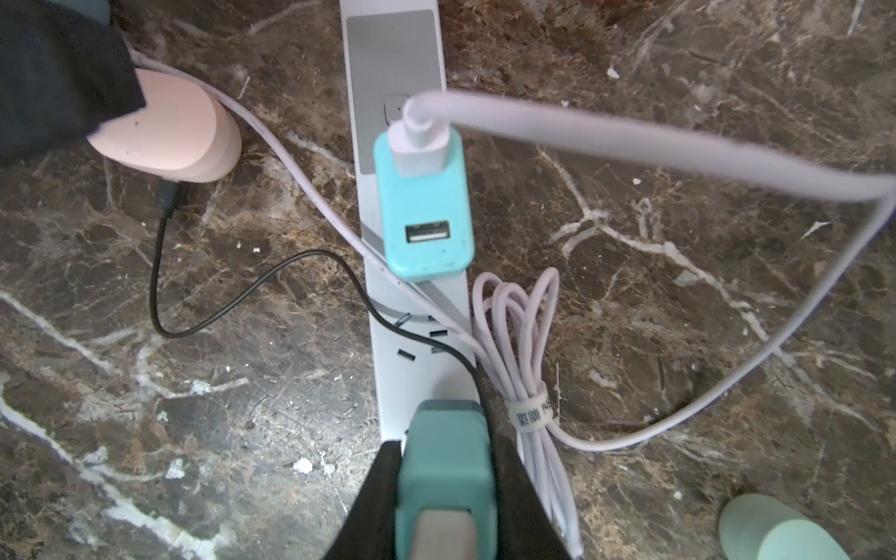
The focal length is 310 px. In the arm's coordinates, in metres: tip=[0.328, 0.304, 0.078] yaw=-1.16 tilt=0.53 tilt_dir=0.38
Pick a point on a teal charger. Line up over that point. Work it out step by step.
Teal charger: at (445, 484)
Going straight down, the gripper lands at: (448, 456)
Error right in the image: about -0.001 m
Error up in the image: about 0.002 m
Image right, in the arm's axes = (cos(yaw), sin(yaw)) = (cos(-1.16), sin(-1.16)) = (0.399, -0.917)
Image up, in the arm's axes = (-sin(yaw), cos(yaw)) = (0.917, 0.399)
Move = error right * image right + error up * image up = -0.001 * (0.399, -0.917) + 0.002 * (0.917, 0.399) = (0.001, 0.002) m
Target = tip + move = (0.328, 0.304) + (0.001, 0.002) = (0.329, 0.306) m
Length of the move = sqrt(0.001^2 + 0.002^2) = 0.002 m
Lined up before the move (within 0.02 m)? 0.002 < 0.02, so yes
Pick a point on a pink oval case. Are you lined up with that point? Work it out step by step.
Pink oval case: at (165, 131)
Going straight down, the gripper lands at: (448, 456)
Error right in the image: about -0.124 m
Error up in the image: about 0.112 m
Image right, in the arm's axes = (cos(yaw), sin(yaw)) = (cos(-1.16), sin(-1.16)) = (0.399, -0.917)
Image up, in the arm's axes = (-sin(yaw), cos(yaw)) = (0.917, 0.399)
Move = error right * image right + error up * image up = -0.124 * (0.399, -0.917) + 0.112 * (0.917, 0.399) = (0.053, 0.158) m
Target = tip + move = (0.328, 0.304) + (0.053, 0.158) = (0.381, 0.462) m
Length of the move = sqrt(0.053^2 + 0.158^2) = 0.167 m
Lined up (within 0.02 m)? 0.167 >= 0.02, so no
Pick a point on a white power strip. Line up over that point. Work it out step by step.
White power strip: at (392, 49)
Going straight down, the gripper lands at: (448, 456)
Error right in the image: about -0.026 m
Error up in the image: about 0.148 m
Image right, in the arm's axes = (cos(yaw), sin(yaw)) = (cos(-1.16), sin(-1.16)) = (0.399, -0.917)
Image up, in the arm's axes = (-sin(yaw), cos(yaw)) = (0.917, 0.399)
Move = error right * image right + error up * image up = -0.026 * (0.399, -0.917) + 0.148 * (0.917, 0.399) = (0.125, 0.083) m
Target = tip + move = (0.328, 0.304) + (0.125, 0.083) = (0.453, 0.387) m
Length of the move = sqrt(0.125^2 + 0.083^2) = 0.150 m
Lined up before the move (within 0.02 m)? 0.150 >= 0.02, so no
